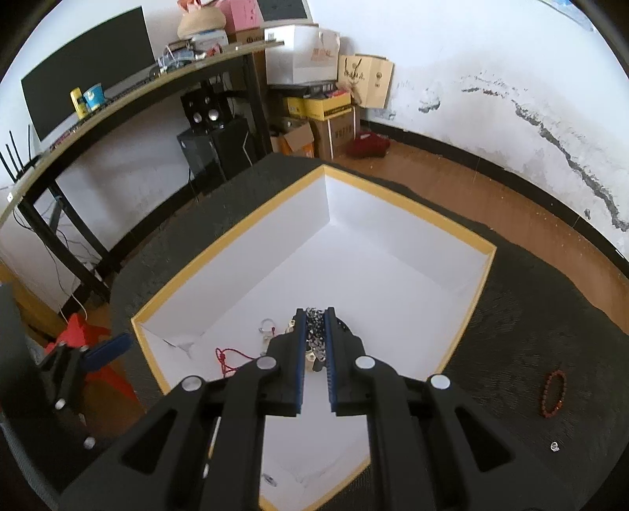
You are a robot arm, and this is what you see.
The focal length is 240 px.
Figure out the depth difference between pixel (510, 282) and the closer pixel (148, 346)
I need it in inches. Digits only. 3.8
Which of these two is further from the camera: pixel (389, 79), pixel (202, 214)? pixel (389, 79)
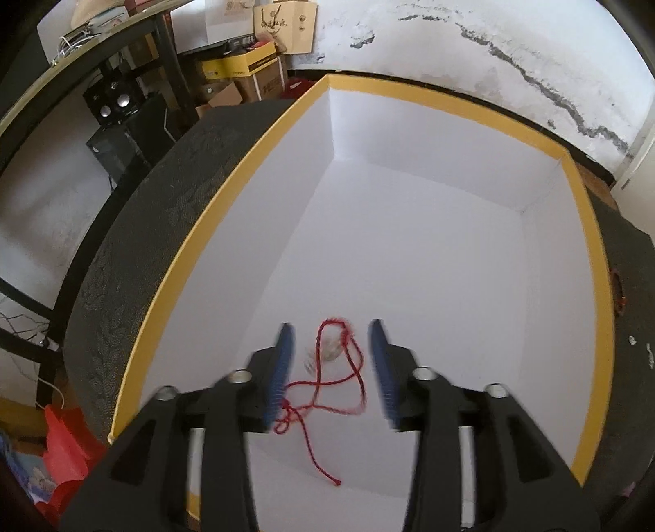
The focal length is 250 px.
Figure out the depth difference between pixel (377, 463) and the closer pixel (186, 413)
I need it in inches. Digits only. 3.1
Which of these two is further from the camera: pixel (421, 410), pixel (366, 467)? pixel (366, 467)
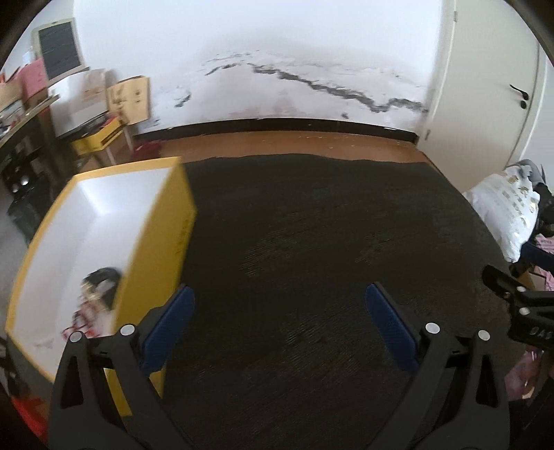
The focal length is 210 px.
Which of these two is further from the camera: pixel (231, 61), pixel (229, 348)? pixel (231, 61)
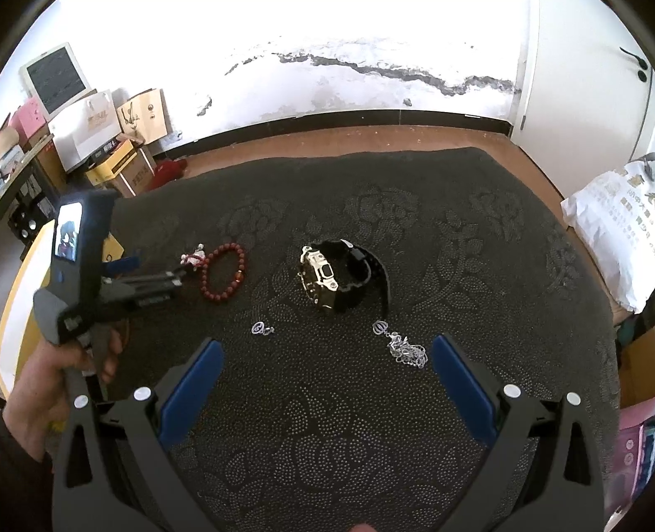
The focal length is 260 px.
Which of these two is further from the camera: pixel (376, 94), pixel (346, 214)? pixel (376, 94)
